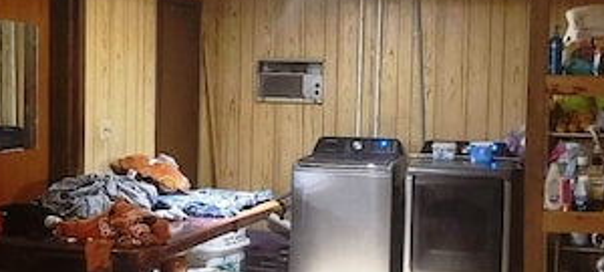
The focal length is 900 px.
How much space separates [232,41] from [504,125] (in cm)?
187

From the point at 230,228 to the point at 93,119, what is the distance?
3.28 ft

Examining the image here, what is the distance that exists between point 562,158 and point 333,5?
2.26 meters

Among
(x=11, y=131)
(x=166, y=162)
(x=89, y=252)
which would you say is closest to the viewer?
(x=89, y=252)

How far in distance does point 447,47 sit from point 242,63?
137 cm

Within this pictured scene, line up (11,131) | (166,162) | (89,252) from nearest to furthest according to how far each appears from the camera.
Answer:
(89,252)
(11,131)
(166,162)

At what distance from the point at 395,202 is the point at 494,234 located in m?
0.61

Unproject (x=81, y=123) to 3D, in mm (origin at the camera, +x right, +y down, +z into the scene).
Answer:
(-1105, -61, 4646)

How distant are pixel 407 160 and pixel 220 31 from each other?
61.7 inches

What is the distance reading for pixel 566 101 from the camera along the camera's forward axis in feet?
15.4

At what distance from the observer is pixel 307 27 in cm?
586

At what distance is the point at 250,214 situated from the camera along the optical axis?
15.1ft

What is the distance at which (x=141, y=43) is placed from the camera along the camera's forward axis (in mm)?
5268

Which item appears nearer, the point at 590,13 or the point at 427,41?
the point at 590,13

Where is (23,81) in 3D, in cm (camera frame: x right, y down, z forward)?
(-132, -26, 441)

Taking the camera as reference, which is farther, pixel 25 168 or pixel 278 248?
pixel 278 248

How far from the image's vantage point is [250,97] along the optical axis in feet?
19.7

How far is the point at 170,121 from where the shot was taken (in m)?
5.69

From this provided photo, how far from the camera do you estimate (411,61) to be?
5.66 meters

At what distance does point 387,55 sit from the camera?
5700 mm

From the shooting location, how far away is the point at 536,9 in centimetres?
375

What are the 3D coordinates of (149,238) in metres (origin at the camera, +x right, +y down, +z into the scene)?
(-0.63, 0.43, 3.83)
